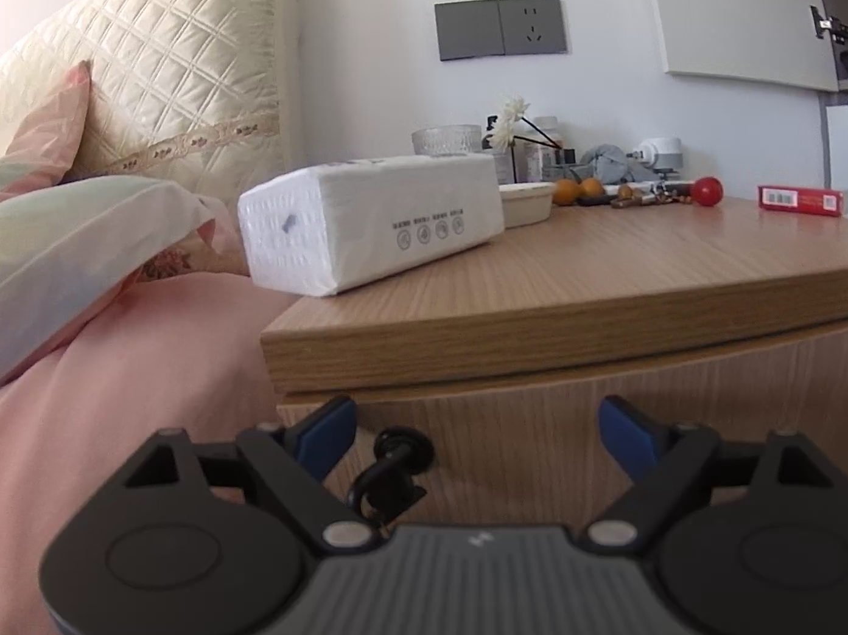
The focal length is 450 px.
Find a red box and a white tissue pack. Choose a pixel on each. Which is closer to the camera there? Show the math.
Red box: at (772, 197), depth ≈ 33.5 cm
White tissue pack: at (329, 227), depth ≈ 18.1 cm
Depths: 18.1 < 33.5
Closer: white tissue pack
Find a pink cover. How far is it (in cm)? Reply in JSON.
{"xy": [174, 354], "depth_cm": 23.8}
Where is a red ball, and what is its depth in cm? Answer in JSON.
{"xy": [705, 192], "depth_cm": 37.7}
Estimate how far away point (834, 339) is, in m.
0.158
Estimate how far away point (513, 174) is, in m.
0.535
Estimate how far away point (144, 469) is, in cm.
6.9
